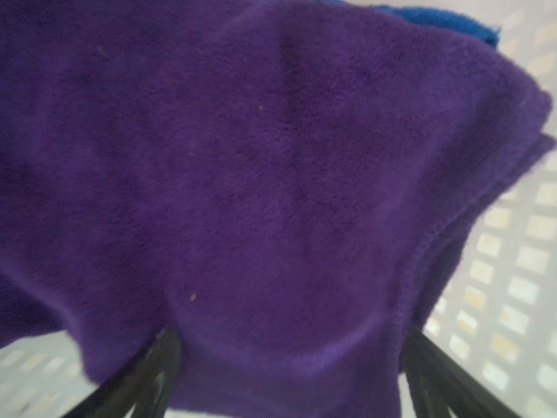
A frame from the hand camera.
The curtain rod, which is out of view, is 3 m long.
Determine the distance from the purple towel at 252,181 to the blue towel at 433,18. In centimeters, please. No need to be exact. Answer in JSON. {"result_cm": 7}
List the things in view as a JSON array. ["purple towel", "blue cloth", "white surface with holes", "dark gripper fingers"]
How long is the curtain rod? The curtain rod is 3 m long.
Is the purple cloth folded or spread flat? The purple cloth is folded over.
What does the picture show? A folded purple towel lies over a white surface with holes, with a bit of blue cloth behind it and two dark gripper fingers at the bottom edge.
